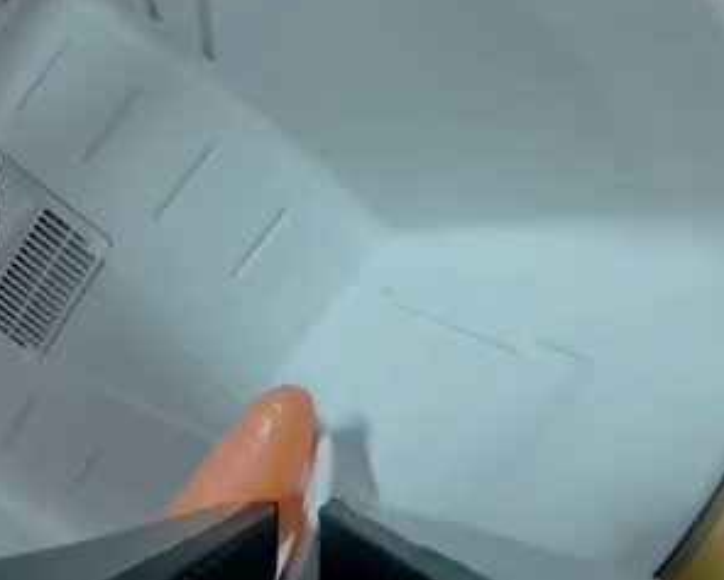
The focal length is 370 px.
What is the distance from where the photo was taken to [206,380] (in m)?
0.238

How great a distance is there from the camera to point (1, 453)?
7.26 inches

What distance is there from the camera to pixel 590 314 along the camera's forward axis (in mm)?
101

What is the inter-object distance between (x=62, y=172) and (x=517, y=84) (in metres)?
0.253

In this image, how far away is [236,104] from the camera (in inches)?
8.70

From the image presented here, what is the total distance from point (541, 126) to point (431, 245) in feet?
0.347

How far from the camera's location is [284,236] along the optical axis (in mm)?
245

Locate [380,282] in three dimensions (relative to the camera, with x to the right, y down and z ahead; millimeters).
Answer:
(11, -5, 227)

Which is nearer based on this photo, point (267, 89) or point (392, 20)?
point (392, 20)

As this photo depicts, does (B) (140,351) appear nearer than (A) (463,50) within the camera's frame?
No

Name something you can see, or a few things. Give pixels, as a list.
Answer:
- sausage (255,446)

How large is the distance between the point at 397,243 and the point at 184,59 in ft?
0.600

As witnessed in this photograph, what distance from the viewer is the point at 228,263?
235 mm

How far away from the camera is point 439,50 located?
0.099 metres

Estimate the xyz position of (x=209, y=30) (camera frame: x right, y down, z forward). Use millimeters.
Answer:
(-74, -137, 162)

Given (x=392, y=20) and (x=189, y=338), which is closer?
(x=392, y=20)

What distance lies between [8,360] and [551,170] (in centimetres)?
32.4

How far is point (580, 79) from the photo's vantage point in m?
0.079
